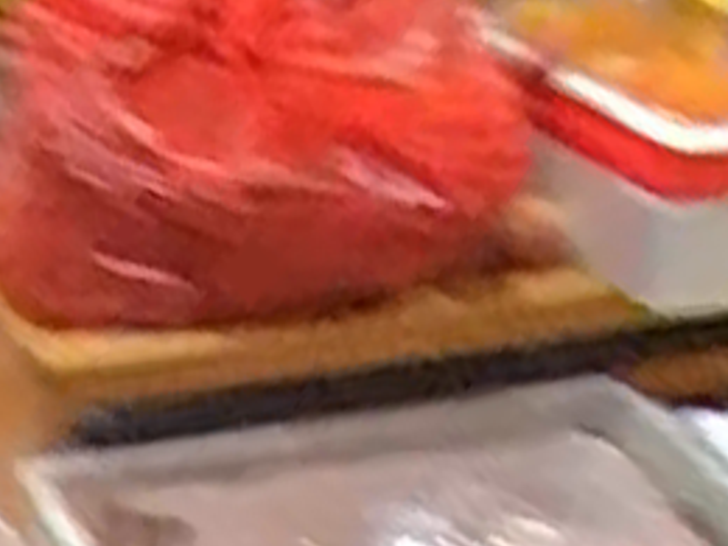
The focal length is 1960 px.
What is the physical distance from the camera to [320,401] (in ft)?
4.984

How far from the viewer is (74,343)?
140.3 cm

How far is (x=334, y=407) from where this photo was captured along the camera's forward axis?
151.3 centimetres

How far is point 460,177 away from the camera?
1.370 m

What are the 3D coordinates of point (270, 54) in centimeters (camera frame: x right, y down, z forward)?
(-6.8, -15.7, 142.4)

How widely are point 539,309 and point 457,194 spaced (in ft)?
0.616

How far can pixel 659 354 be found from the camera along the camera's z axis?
148.5cm

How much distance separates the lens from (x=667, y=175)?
1.458 metres

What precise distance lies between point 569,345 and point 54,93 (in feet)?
1.440

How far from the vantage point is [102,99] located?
1.403m

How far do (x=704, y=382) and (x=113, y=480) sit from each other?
444mm

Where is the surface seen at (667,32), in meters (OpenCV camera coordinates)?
(0.266, -0.212, 1.786)

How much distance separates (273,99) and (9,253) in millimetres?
224

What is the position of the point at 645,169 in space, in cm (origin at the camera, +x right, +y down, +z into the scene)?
(20.5, -7.5, 147.6)

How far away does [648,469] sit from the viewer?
149.3cm

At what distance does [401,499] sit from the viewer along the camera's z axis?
1371 millimetres

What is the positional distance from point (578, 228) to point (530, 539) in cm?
27.2

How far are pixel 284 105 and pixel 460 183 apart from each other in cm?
14.5
